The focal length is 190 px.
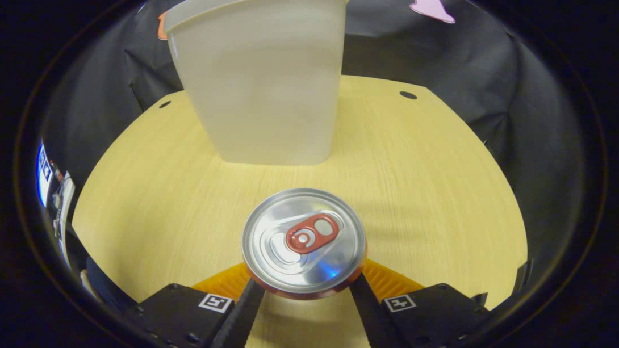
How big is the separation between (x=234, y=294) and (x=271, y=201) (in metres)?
0.070

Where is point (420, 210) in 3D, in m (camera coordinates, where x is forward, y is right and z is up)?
(0.198, 0.144, -0.053)

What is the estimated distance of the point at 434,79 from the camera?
1.491 feet

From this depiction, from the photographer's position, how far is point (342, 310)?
125 millimetres

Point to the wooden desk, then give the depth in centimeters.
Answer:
(426, 179), 23.1 centimeters

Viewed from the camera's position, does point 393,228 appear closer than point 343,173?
Yes

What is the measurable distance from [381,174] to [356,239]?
0.169 m

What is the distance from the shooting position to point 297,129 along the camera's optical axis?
20.6 centimetres

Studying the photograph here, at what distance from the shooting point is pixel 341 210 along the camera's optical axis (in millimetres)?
103

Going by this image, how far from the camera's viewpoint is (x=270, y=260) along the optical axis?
0.287 feet

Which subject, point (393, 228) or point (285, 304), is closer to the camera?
point (285, 304)

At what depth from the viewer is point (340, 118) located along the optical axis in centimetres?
33.3

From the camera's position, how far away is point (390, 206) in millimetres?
205

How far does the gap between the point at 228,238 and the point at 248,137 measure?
0.143 m

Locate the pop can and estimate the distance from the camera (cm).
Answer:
(304, 242), 9.2 cm

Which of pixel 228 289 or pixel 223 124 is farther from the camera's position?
pixel 223 124

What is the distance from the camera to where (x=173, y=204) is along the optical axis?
0.209 m

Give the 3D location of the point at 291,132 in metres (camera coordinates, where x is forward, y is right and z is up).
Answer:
(0.210, -0.022, 0.056)

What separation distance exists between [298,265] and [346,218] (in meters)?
0.040
